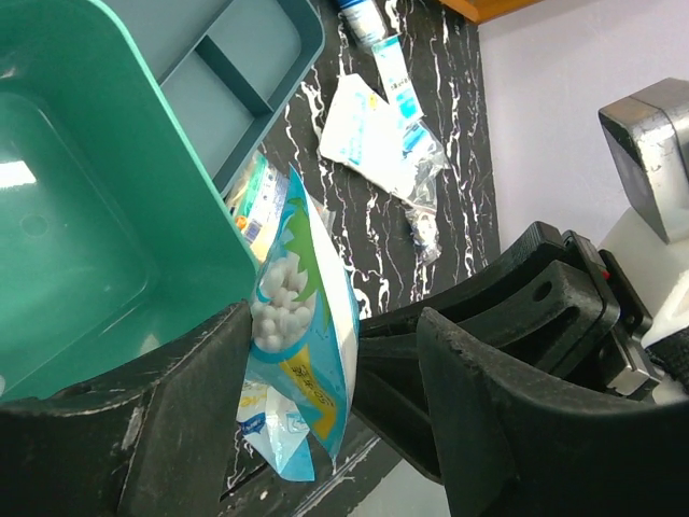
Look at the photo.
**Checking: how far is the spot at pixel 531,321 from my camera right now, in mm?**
128

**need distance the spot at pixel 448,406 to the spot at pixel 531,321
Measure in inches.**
1.6

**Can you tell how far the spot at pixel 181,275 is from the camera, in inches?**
10.3

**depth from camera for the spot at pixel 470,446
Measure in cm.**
8.9

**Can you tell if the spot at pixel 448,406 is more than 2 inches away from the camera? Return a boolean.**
true

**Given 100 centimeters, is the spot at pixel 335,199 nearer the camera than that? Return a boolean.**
true

